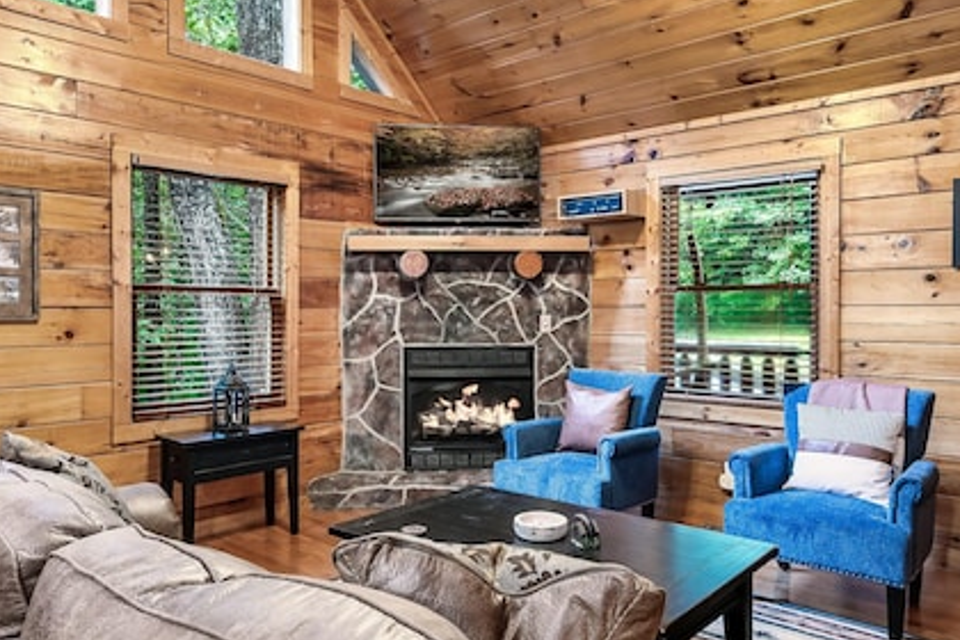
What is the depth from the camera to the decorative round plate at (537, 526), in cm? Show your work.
Edge pixels: (512, 526), (569, 526)
Real size across the line of sight: about 18.9 cm
Apparent size = 569 - 512 = 57 px
Focal length: about 770 px
Distance = focal length * real size / apparent size = 770 * 18.9 / 57 = 255.3 cm
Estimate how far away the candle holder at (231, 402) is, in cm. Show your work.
Edge pixels: (231, 362), (231, 433)
Real size across the line of sight: about 39.2 cm
Apparent size = 433 - 362 = 71 px
Distance = focal length * real size / apparent size = 770 * 39.2 / 71 = 425.1 cm
